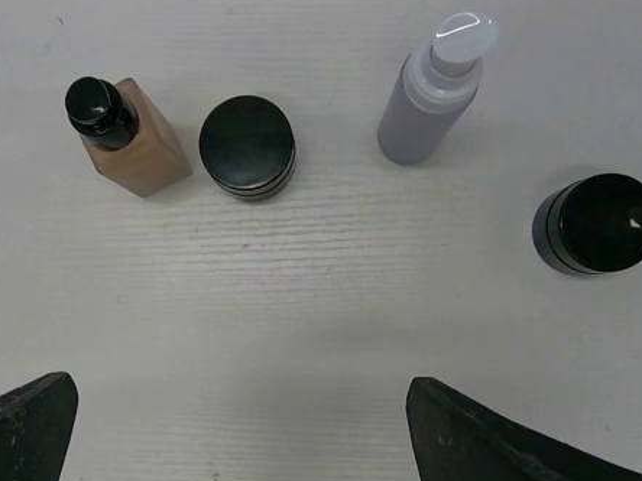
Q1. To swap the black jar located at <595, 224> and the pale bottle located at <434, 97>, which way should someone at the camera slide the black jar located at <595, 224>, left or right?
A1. Left.

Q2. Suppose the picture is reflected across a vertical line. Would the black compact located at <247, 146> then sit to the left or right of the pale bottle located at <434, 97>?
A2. Right.

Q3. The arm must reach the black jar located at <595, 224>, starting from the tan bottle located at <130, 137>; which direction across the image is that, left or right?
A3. Right.

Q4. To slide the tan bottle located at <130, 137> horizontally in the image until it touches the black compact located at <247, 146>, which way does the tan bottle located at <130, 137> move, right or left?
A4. Right.

